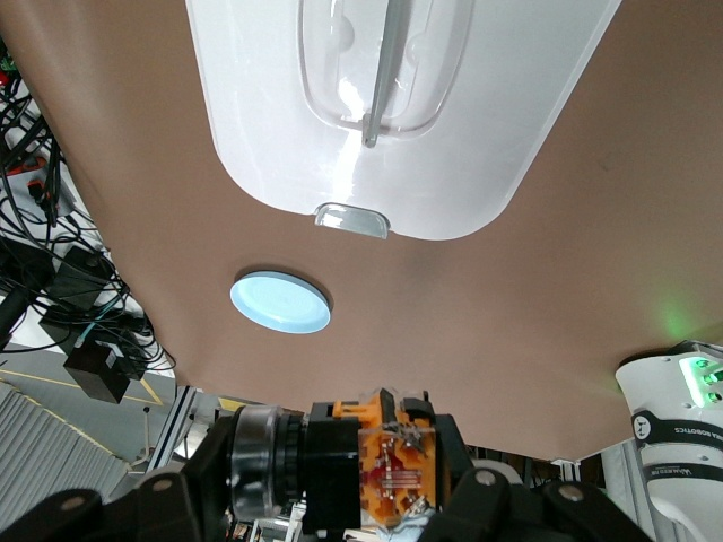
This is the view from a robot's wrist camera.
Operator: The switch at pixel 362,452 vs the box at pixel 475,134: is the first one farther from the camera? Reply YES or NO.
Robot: NO
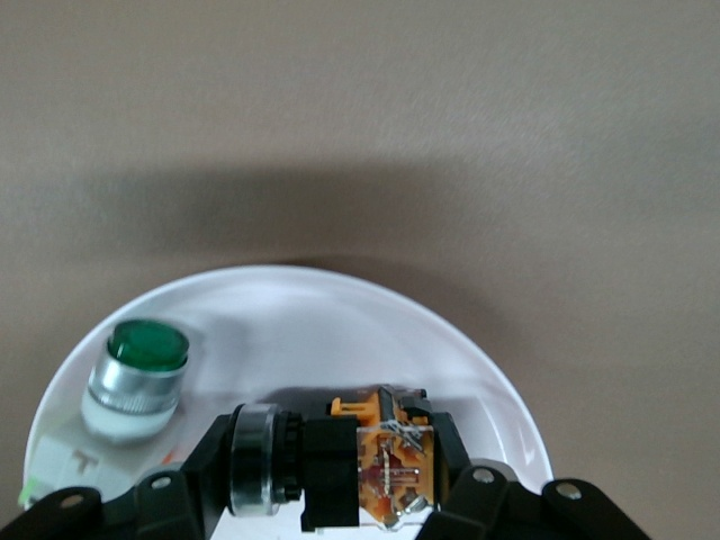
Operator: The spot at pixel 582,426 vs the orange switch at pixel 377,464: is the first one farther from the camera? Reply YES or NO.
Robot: YES
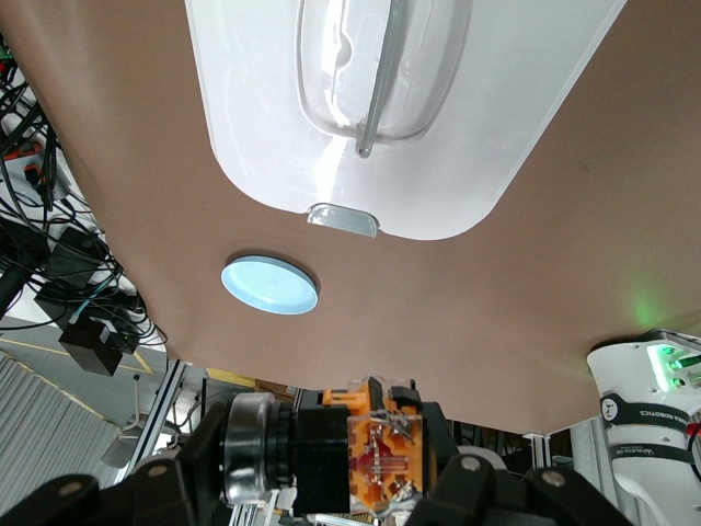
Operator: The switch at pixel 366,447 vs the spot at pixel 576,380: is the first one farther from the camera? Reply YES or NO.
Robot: NO
